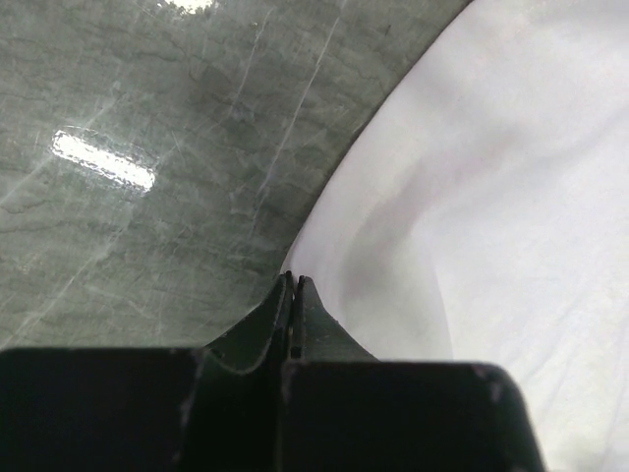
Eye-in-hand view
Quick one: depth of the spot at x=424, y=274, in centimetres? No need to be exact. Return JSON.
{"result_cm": 19}
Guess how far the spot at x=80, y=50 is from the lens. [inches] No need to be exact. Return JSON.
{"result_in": 5}
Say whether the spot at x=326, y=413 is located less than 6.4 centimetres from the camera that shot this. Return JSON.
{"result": true}
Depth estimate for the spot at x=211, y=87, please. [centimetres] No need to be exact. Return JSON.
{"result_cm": 14}
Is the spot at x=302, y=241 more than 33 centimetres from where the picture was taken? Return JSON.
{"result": false}
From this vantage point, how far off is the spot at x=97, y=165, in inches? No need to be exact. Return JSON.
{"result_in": 5}
